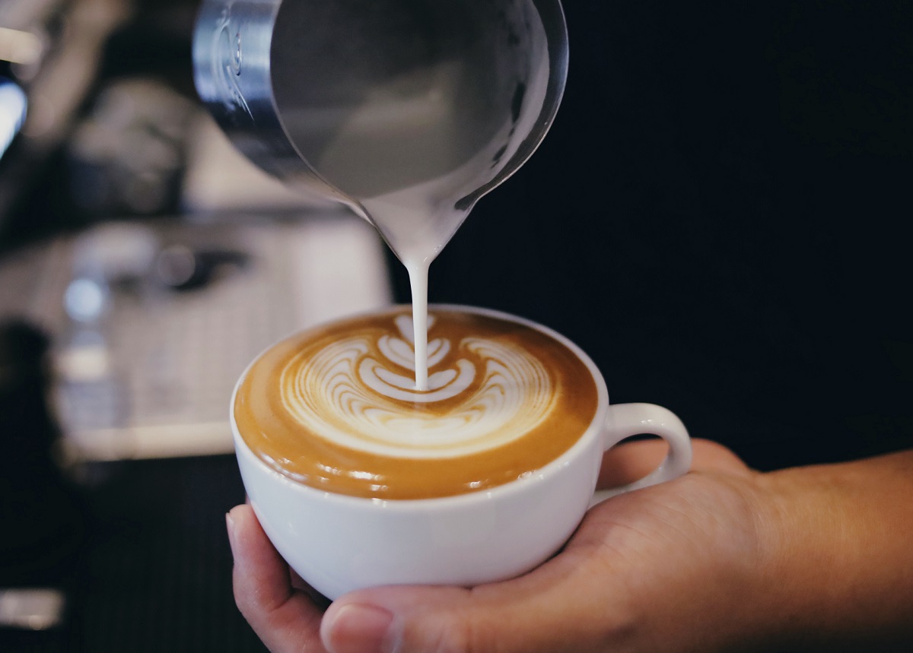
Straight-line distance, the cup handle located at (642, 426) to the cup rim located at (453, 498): 3 inches.
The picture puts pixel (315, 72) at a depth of 12 inches.
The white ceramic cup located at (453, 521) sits 11 inches from the camera.
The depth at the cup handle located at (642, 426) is 12 inches.
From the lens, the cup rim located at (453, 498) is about 11 inches away.
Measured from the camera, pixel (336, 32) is 12 inches away.
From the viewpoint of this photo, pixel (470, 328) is 14 inches away.
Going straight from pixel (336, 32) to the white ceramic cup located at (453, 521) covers 6 inches.
